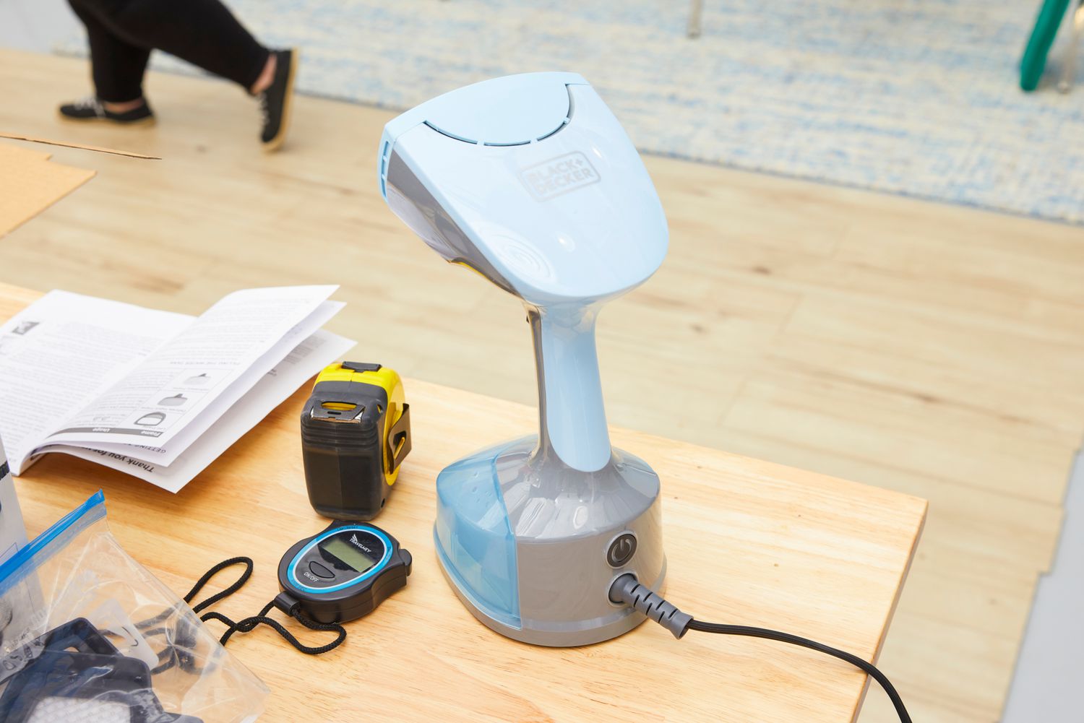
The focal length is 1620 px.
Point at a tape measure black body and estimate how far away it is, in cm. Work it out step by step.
Position in the image: (353, 439)
Opposite edges: (344, 518), (363, 363)
Span in the image = sqrt((363 - 344)^2 + (518 - 363)^2) = 156 px
True span ≈ 8.0 cm
Depth = focal length * true span / span in the image = 1620 * 8.0 / 156 = 83.1 cm
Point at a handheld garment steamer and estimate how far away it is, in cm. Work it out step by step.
Position in the image: (561, 263)
Opposite edges: (517, 77), (565, 645)
Span in the image = sqrt((565 - 517)^2 + (645 - 77)^2) = 570 px
True span ≈ 26.4 cm
Depth = focal length * true span / span in the image = 1620 * 26.4 / 570 = 75.0 cm
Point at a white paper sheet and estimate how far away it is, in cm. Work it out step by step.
Position in the image: (232, 417)
Opposite edges: (130, 474), (353, 344)
Span in the image = sqrt((353 - 130)^2 + (474 - 344)^2) = 258 px
True span ≈ 14.6 cm
Depth = focal length * true span / span in the image = 1620 * 14.6 / 258 = 91.7 cm
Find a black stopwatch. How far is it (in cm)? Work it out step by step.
Position in the image: (342, 573)
Opposite edges: (275, 599), (409, 553)
Span in the image = sqrt((409 - 275)^2 + (599 - 553)^2) = 142 px
True span ≈ 7.0 cm
Depth = focal length * true span / span in the image = 1620 * 7.0 / 142 = 79.9 cm
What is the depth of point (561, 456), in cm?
76.3
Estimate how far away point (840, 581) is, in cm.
82.3
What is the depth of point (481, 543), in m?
0.776
